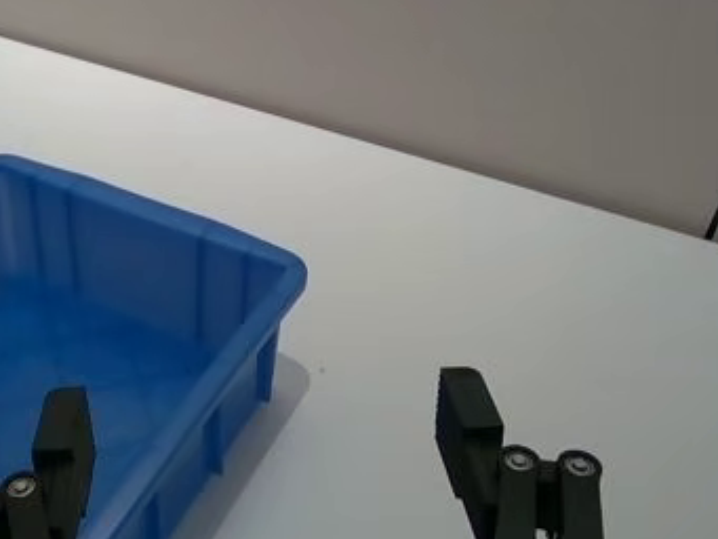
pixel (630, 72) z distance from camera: 49.9 cm
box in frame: 1
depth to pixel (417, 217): 51.5 cm
